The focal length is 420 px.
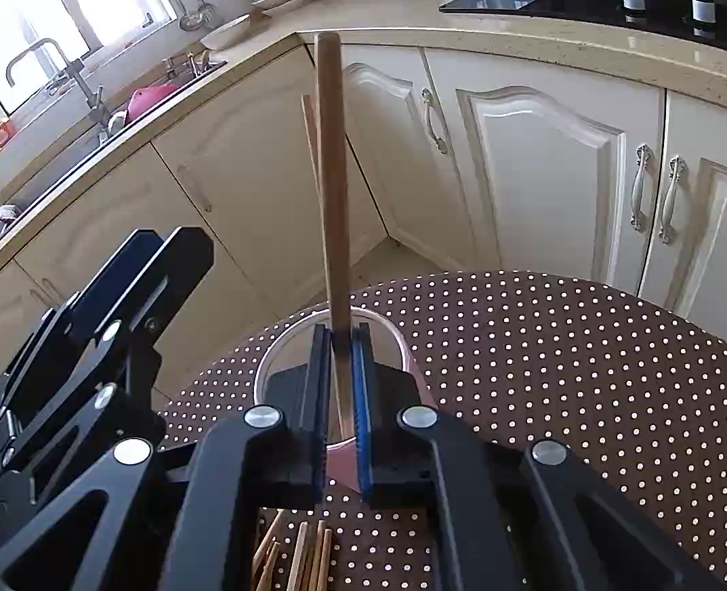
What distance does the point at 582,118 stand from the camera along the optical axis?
46.2cm

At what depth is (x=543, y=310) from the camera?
1.007 ft

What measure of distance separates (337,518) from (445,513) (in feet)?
0.791

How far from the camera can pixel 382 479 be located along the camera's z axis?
7.1 centimetres

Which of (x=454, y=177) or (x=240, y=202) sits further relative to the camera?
(x=240, y=202)

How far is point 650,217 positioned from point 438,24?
0.428 meters

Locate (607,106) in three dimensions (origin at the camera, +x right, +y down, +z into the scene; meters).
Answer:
(0.306, -0.219, 0.413)

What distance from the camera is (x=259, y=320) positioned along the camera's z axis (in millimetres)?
1163

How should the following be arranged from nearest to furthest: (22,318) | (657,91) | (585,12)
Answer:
(657,91), (585,12), (22,318)

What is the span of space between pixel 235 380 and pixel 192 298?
734mm

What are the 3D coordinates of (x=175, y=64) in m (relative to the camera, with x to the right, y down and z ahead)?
(-0.625, -0.752, 1.131)

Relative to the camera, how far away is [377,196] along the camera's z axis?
114.4cm

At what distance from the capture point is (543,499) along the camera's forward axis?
6.1 centimetres

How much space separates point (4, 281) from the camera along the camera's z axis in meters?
0.701

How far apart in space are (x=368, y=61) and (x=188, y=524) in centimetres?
84.8

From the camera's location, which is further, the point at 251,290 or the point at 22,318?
the point at 251,290

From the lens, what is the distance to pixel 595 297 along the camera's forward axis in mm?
294

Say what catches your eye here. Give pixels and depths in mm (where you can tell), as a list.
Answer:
- cup (343, 463)
- brown dotted table (575, 390): 261 mm
